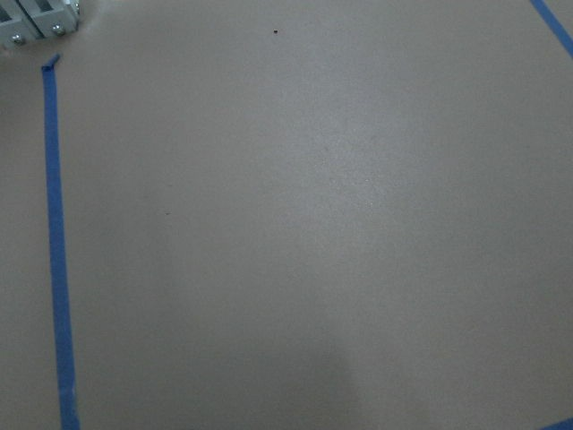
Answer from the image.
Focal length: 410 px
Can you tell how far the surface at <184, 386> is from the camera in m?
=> Approximately 0.234 m.
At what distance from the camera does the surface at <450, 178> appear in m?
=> 0.280 m, roughly.
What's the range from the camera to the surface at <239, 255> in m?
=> I'd estimate 0.266 m.
